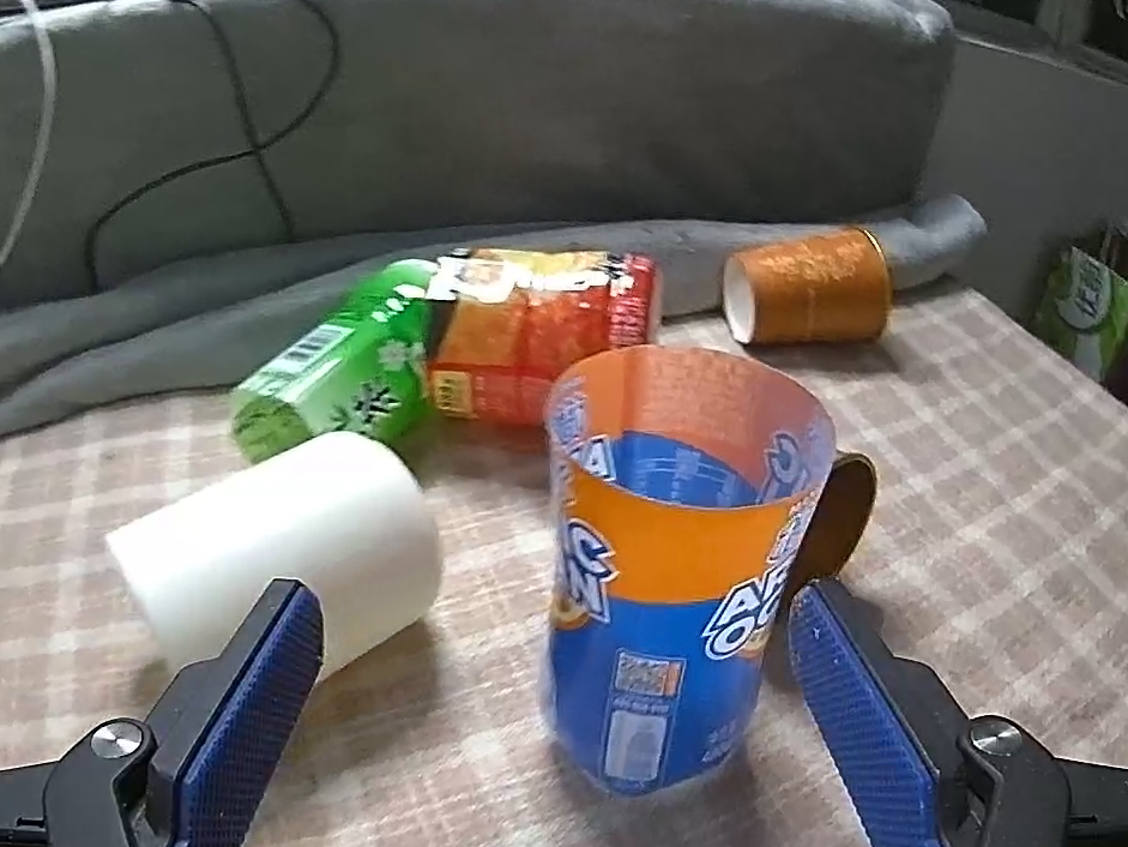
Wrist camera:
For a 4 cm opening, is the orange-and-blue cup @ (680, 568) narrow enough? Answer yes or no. No.
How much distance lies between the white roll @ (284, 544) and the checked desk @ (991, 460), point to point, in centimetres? 34.3 cm.
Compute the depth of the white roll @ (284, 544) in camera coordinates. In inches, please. 7.7 in.
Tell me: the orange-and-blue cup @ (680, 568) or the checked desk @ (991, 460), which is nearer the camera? The orange-and-blue cup.
